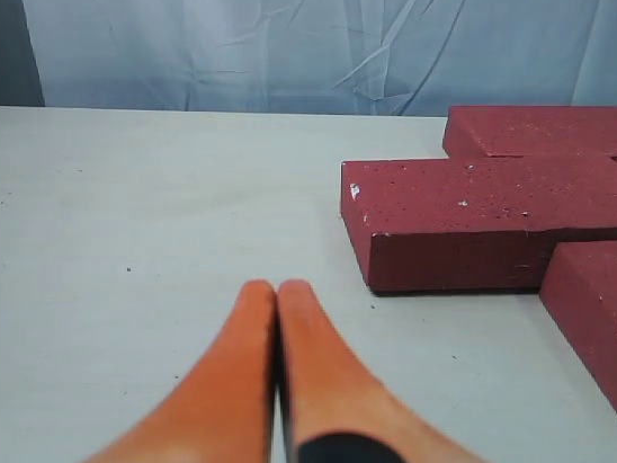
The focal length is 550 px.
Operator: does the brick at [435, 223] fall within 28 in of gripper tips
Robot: yes
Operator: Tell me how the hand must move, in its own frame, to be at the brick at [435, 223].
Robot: right by 4.5 in, down by 3.7 in, forward by 9.9 in
